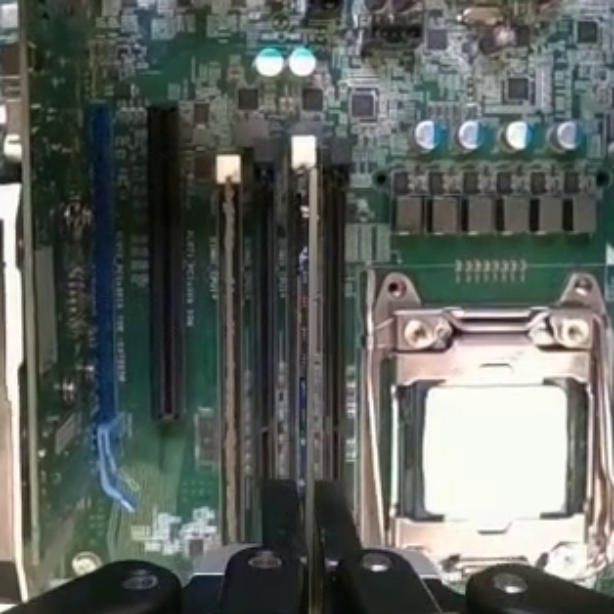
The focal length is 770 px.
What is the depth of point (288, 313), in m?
0.23
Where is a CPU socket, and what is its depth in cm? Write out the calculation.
Pixel: (487, 466)
Edges: (366, 427), (613, 427)
Size in pixels = 613 - 366 = 247 px
True size ~ 7.4 cm
Distance from the camera = focal length * true size / size in pixels = 770 * 7.4 / 247 = 23.1 cm
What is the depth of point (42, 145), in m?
0.16
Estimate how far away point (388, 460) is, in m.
0.23
